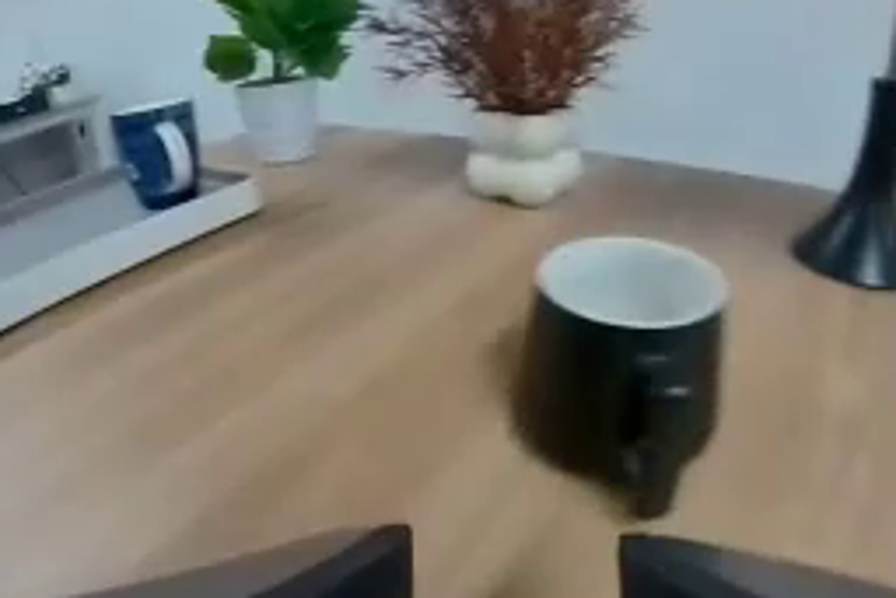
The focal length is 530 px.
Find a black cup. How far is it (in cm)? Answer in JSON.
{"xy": [628, 354], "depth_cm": 17.0}
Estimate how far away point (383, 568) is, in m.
0.098
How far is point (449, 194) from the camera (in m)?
0.486
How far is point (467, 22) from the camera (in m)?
0.401
